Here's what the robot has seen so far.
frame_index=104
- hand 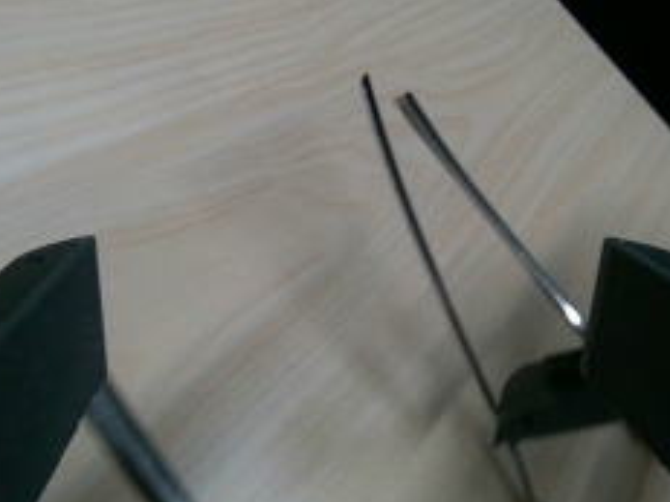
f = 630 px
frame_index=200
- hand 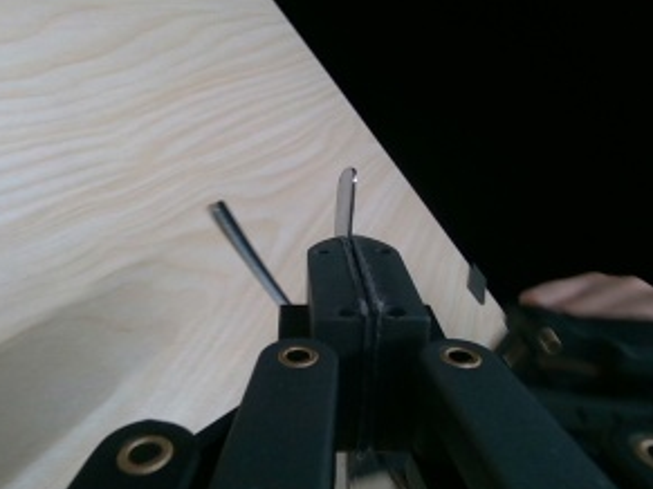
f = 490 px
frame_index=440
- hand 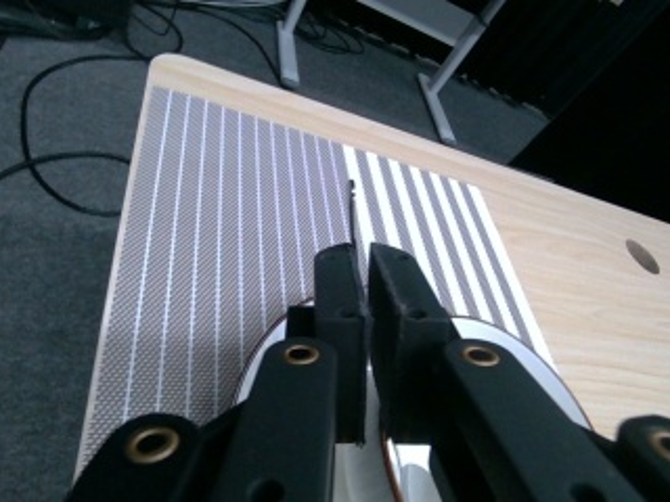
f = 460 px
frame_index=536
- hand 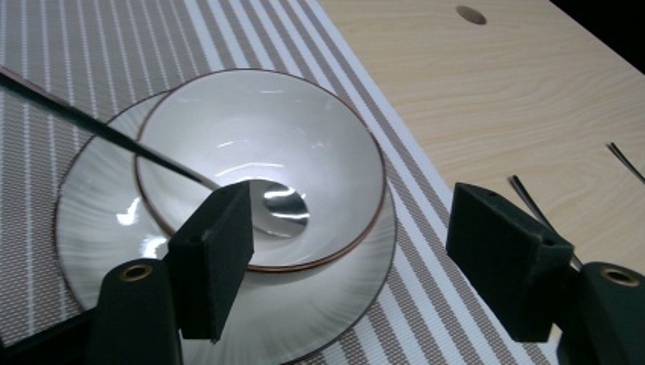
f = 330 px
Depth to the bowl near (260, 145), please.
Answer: 0.193m.
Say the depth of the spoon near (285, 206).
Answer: 0.199m.
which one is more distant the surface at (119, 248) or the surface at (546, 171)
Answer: The surface at (546, 171).
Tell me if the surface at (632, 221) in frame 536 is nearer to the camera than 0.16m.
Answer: No.
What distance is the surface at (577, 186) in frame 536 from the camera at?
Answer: 0.320m.
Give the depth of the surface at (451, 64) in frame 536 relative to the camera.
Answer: 0.388m.
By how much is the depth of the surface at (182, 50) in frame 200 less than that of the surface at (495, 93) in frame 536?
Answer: 0.106m.
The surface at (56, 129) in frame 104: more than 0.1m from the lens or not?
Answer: Yes.
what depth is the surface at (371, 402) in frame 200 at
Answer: 0.085m.
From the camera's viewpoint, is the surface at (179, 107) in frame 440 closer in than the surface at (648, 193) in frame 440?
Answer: Yes.
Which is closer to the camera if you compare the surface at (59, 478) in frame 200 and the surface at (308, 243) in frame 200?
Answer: The surface at (59, 478) in frame 200.
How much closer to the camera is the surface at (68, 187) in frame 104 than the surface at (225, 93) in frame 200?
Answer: 0.126m.
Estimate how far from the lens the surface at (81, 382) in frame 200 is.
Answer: 0.138m.
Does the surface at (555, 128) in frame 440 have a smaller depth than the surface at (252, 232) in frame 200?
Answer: No.
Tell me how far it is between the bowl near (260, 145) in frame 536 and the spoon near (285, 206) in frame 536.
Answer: 0.039m.
